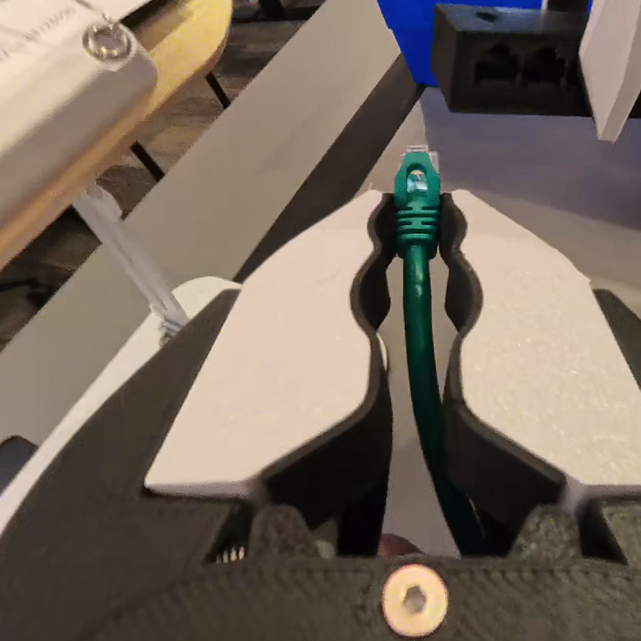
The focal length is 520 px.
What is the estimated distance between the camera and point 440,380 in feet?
0.830

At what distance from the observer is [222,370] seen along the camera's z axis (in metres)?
0.084

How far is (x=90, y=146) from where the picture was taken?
6.33 inches

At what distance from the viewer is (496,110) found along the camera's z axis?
14.4cm

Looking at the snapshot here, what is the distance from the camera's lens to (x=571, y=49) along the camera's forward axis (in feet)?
0.425

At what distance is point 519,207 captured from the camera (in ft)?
0.922

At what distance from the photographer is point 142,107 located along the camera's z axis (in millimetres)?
170

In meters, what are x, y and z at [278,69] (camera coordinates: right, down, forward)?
(-0.038, -0.243, 0.485)

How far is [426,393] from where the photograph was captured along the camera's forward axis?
0.107 m

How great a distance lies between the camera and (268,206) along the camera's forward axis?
373mm
